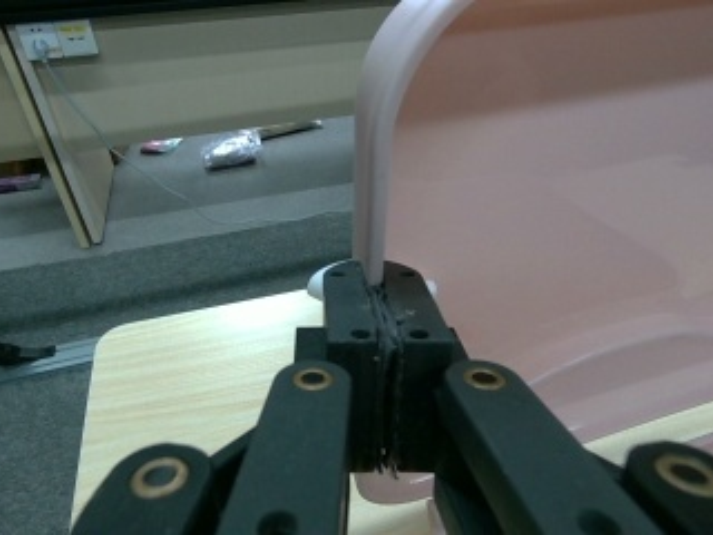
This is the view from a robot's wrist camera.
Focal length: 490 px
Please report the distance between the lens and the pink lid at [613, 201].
From the lens, the pink lid at [613, 201] is about 18.1 centimetres away.
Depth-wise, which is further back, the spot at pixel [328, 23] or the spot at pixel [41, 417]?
Between the spot at pixel [328, 23] and the spot at pixel [41, 417], the greater distance from the camera belongs to the spot at pixel [328, 23].
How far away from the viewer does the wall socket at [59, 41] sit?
Looking through the camera, the wall socket at [59, 41] is about 111.1 centimetres away.
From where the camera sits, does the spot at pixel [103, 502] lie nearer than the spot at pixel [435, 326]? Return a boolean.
true
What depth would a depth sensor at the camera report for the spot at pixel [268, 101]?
The depth at the spot at pixel [268, 101] is 136.2 centimetres.
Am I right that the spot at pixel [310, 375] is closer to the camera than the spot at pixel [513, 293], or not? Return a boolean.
true
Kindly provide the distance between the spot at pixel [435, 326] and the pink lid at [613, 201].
The distance of the spot at pixel [435, 326] from the pink lid at [613, 201] is about 13.2 centimetres.
